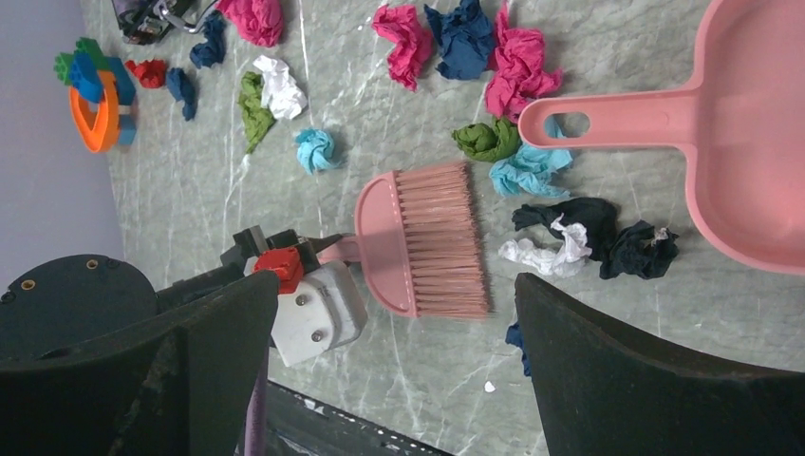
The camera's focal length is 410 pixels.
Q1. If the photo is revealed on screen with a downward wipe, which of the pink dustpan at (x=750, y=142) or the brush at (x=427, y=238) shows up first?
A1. the pink dustpan

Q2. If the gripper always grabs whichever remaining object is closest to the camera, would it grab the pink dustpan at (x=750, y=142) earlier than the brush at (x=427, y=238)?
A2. yes

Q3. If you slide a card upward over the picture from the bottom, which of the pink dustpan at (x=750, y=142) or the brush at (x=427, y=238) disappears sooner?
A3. the brush

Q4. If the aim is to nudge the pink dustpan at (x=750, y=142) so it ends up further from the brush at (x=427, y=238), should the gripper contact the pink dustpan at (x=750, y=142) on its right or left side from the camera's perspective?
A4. left

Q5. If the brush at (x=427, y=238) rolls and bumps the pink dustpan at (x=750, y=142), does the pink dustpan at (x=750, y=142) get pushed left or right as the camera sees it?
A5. right

